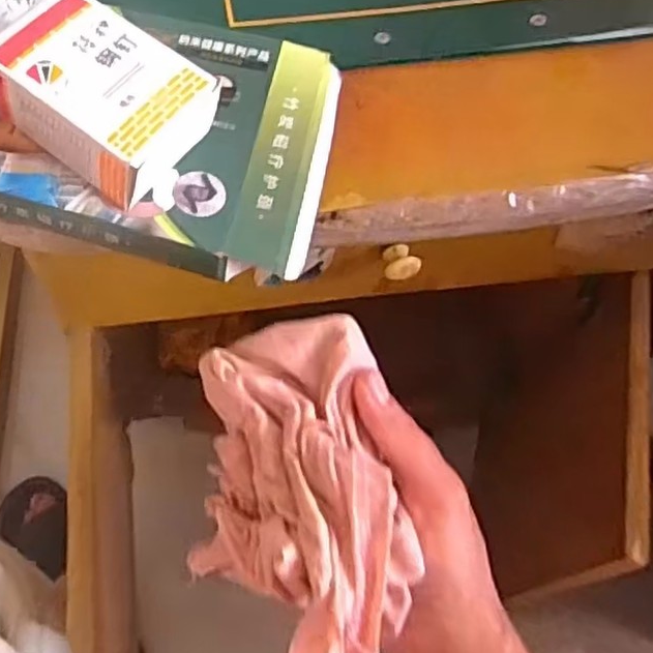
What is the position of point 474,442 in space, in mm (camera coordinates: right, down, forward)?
(162, 122, 953)

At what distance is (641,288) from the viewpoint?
2.039 feet

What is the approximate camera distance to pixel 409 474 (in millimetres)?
356

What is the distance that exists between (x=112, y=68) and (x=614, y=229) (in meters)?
0.38

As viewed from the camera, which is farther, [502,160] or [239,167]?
[502,160]

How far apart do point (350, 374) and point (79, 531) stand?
0.25 meters

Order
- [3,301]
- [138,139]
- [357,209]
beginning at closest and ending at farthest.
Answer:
[138,139] < [357,209] < [3,301]

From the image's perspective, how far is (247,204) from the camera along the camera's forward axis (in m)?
0.37

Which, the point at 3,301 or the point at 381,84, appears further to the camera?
the point at 3,301

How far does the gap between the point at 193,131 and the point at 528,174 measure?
0.619 ft

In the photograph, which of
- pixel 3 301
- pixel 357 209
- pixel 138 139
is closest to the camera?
pixel 138 139

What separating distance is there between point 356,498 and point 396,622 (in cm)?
6.1

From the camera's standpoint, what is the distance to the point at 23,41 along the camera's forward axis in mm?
315

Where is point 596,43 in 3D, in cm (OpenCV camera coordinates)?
(16.9, -18.4, 46.5)

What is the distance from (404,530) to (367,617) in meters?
0.04

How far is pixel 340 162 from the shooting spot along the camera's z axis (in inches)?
16.14

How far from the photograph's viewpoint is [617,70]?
1.500ft

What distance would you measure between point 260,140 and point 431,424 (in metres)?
0.65

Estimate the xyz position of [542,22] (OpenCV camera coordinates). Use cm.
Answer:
(13.7, -19.9, 45.9)

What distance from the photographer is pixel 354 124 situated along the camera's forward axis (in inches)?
16.63

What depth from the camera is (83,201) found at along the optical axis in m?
0.34

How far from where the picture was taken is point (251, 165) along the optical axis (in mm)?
380
